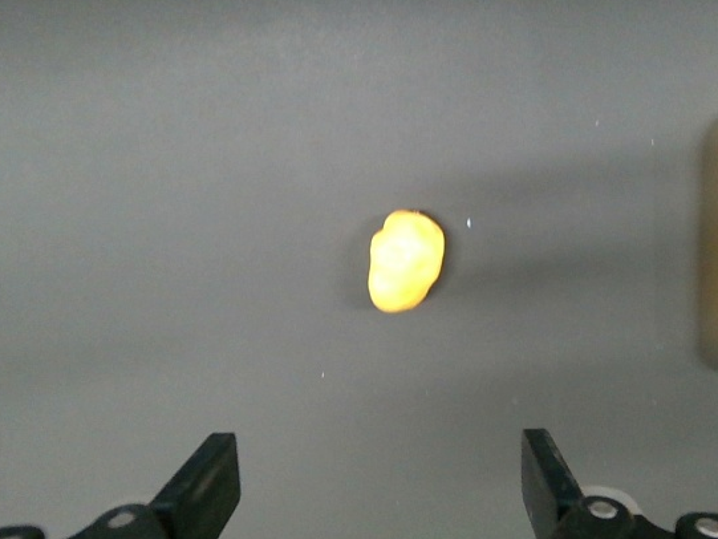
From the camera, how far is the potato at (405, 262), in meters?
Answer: 0.444 m, roughly.
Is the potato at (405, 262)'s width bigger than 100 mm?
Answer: No
